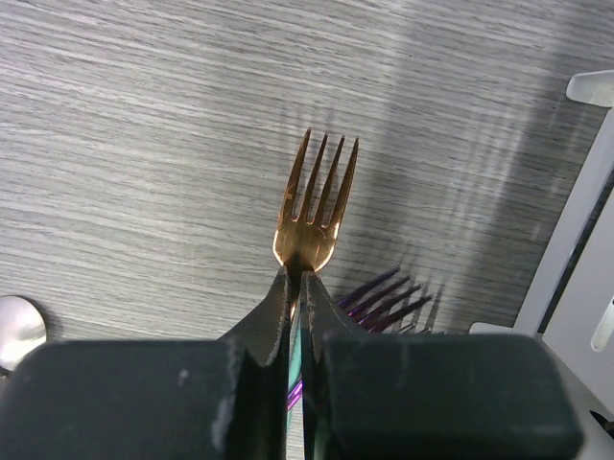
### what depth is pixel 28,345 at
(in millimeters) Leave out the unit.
161

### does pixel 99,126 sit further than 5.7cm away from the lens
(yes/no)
yes

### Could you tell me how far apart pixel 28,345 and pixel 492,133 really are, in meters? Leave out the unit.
0.207

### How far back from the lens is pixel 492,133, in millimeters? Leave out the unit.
134

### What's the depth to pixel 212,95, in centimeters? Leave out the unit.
13.0

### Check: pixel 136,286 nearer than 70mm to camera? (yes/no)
no

